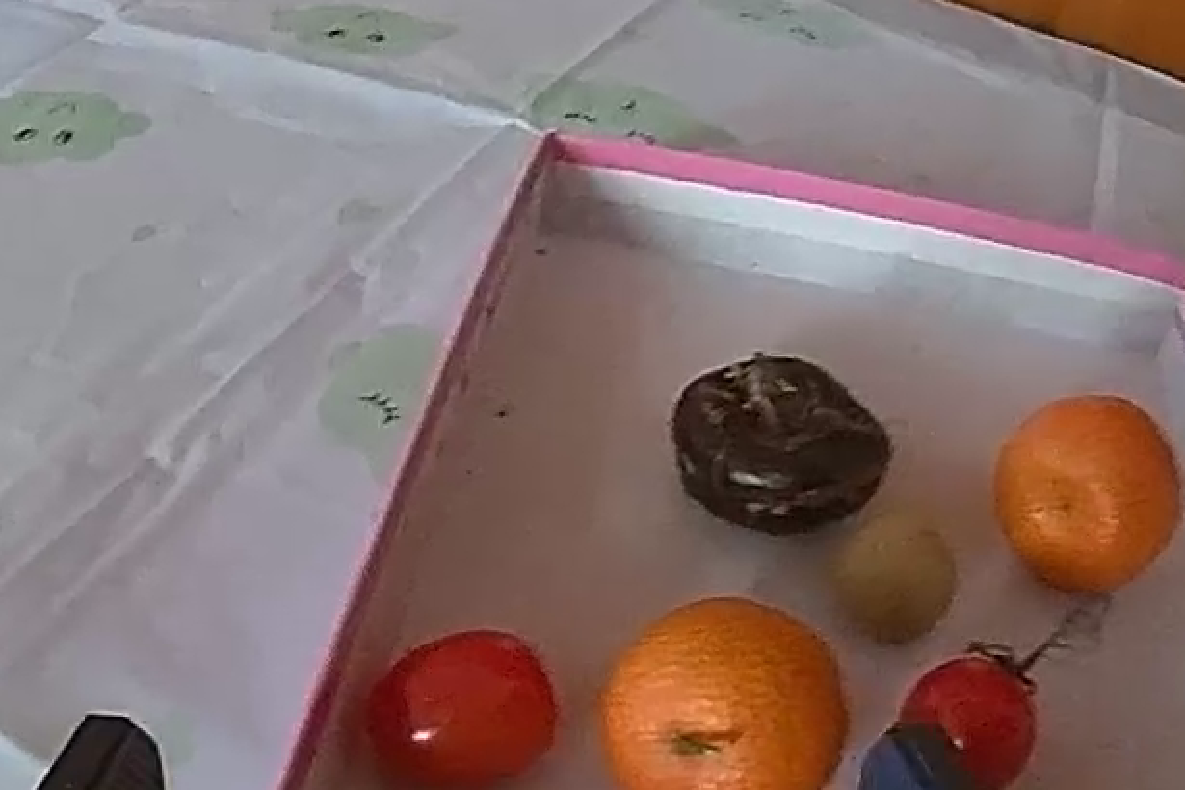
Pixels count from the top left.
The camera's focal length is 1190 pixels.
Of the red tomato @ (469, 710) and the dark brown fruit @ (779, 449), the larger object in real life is the dark brown fruit.
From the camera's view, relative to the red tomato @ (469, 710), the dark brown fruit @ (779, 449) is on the right.
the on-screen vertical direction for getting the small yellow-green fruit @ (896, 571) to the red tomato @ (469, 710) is down
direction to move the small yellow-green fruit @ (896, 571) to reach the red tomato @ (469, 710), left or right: left
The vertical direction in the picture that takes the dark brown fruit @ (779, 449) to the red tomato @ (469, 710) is down.
